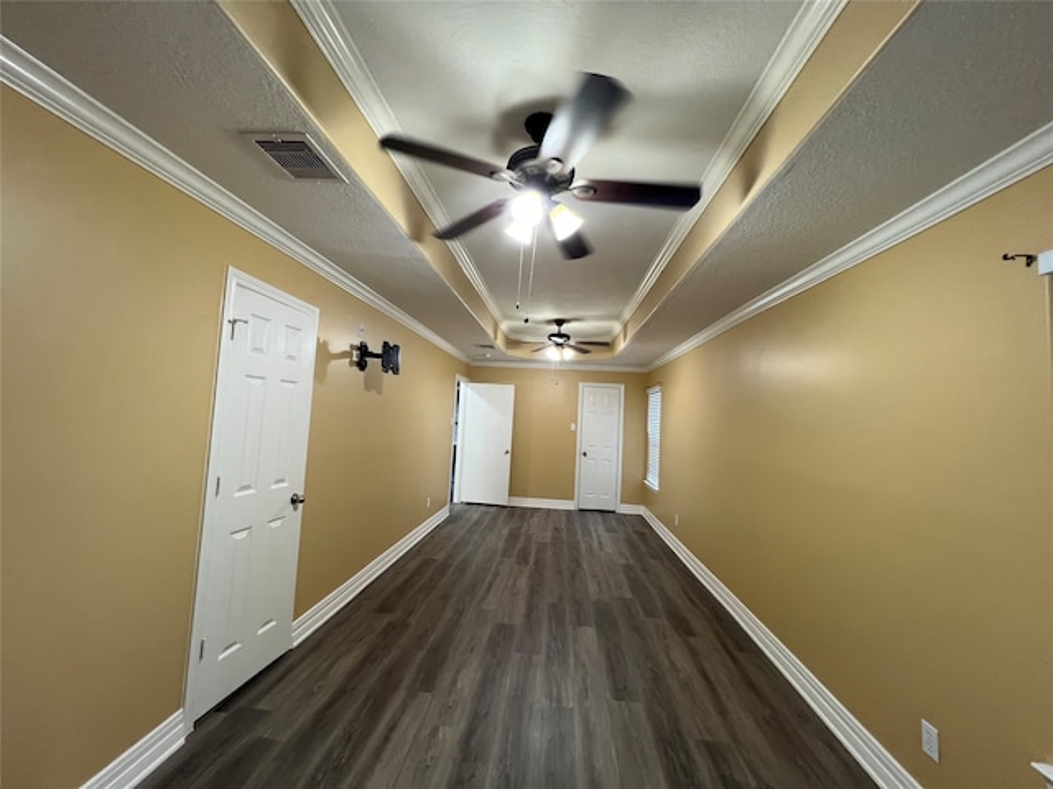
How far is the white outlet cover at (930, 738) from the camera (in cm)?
147.5
